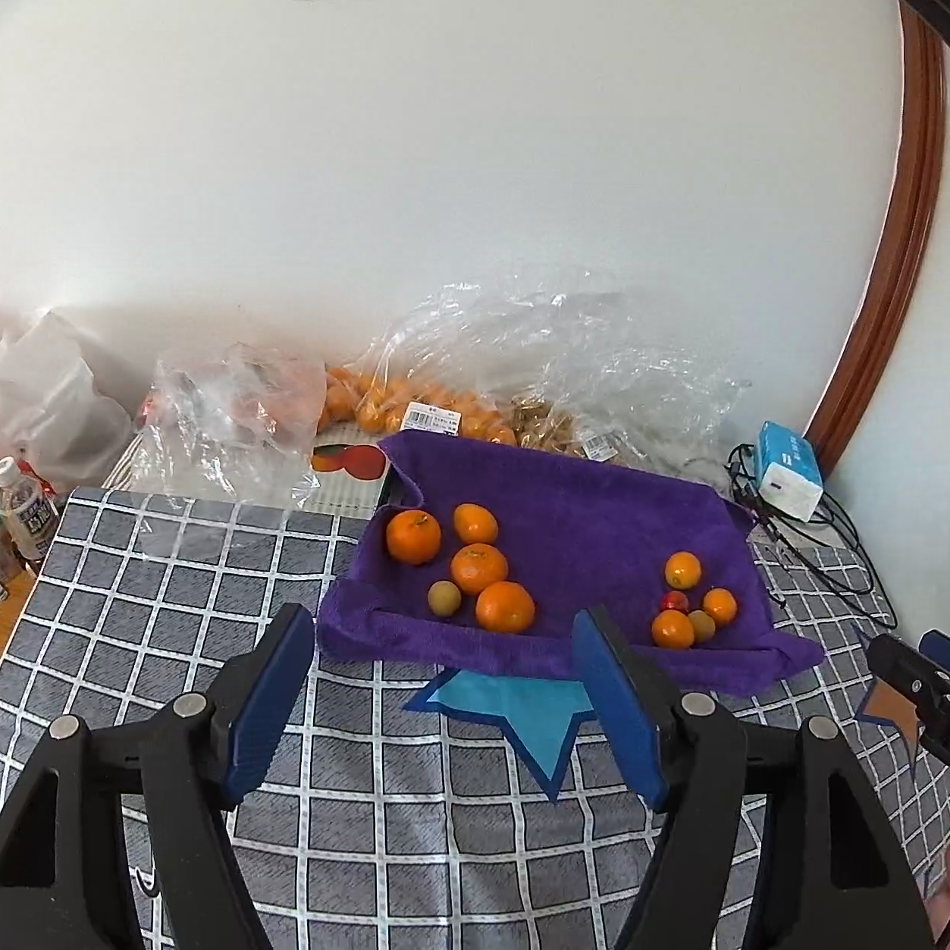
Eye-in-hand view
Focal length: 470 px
Does the width of the oval orange fruit at (411, 537) exceed 1.1 inches? Answer in JSON. Answer: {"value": true}
Judging from the image, how far is the small yellow fruit at (444, 599) from the oval orange fruit at (411, 537), in inches? Answer in JSON. Answer: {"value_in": 2.0}
Which is at a greater distance from the camera, the oval orange fruit at (411, 537) or the purple towel at (587, 534)? Answer in JSON. Answer: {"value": "purple towel"}
